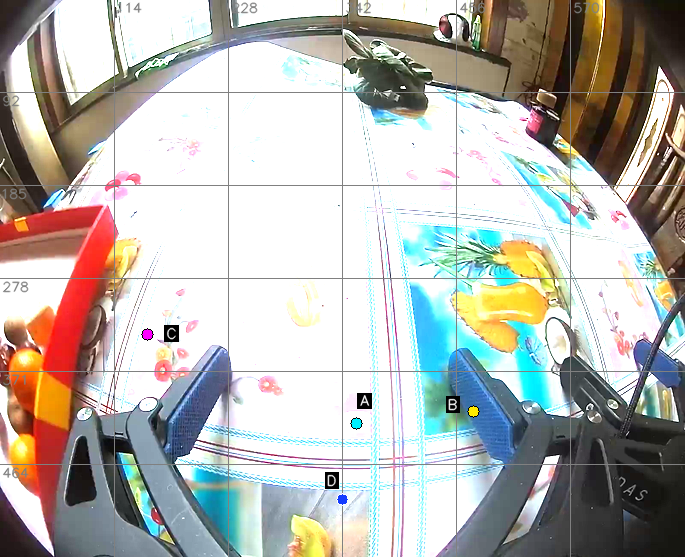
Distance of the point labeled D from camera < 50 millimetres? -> no
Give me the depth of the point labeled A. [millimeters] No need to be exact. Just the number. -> 98
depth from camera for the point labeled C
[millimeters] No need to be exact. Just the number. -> 117
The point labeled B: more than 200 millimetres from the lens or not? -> no
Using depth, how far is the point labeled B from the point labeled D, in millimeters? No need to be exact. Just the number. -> 62
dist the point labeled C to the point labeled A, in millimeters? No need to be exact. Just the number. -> 120
